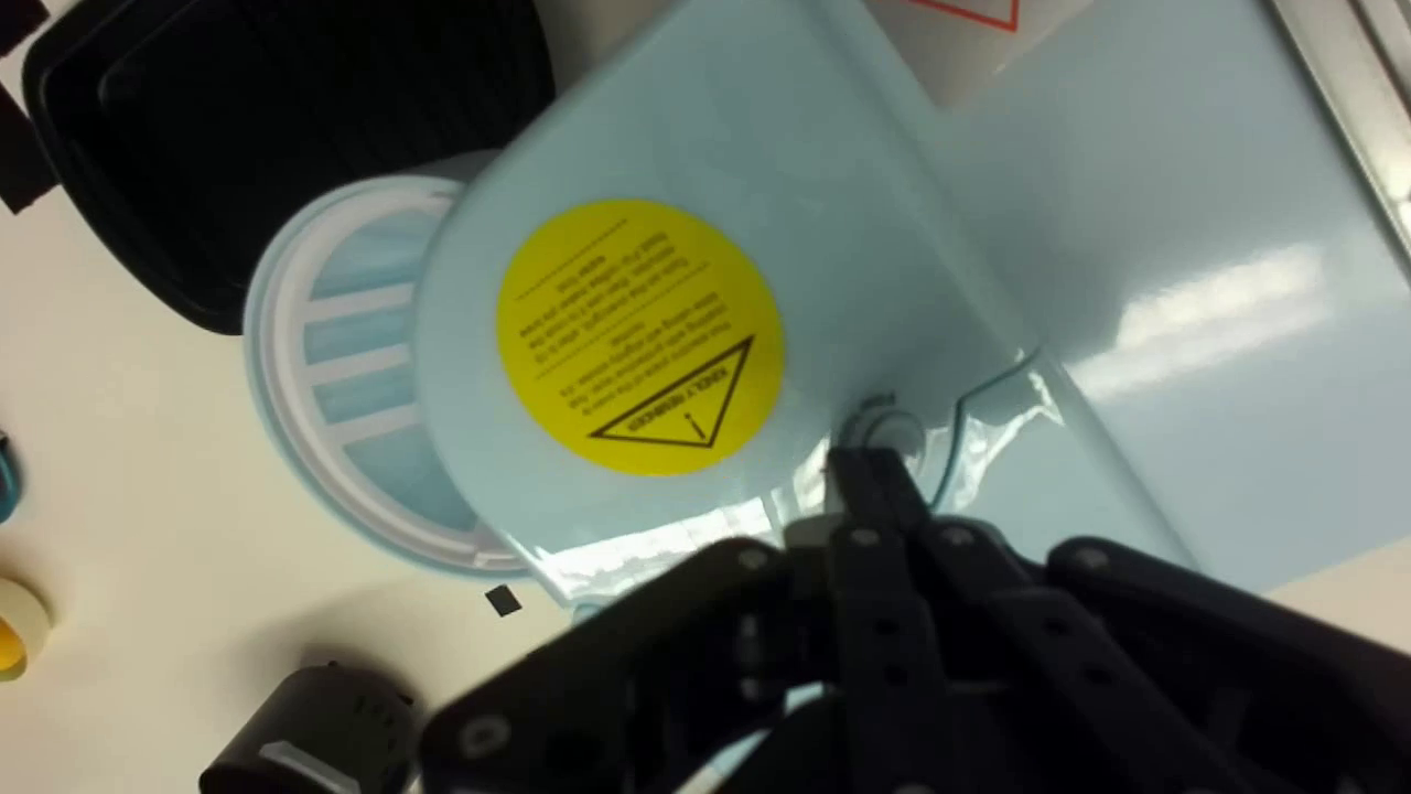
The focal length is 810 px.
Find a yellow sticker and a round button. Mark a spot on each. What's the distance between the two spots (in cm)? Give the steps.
Yellow sticker: at (639, 335), depth ≈ 17.5 cm
Round button: at (896, 429), depth ≈ 17.2 cm
Gap in the image plane ≈ 5.8 cm
Depth gap = 17.5 - 17.2 = 0.3 cm
Straight-line distance = sqrt(gap in the image plane^2 + depth gap^2) = sqrt(5.8^2 + 0.3^2) = 5.8 cm
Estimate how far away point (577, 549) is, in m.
0.205
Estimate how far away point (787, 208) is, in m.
0.158
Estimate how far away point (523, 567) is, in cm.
23.1
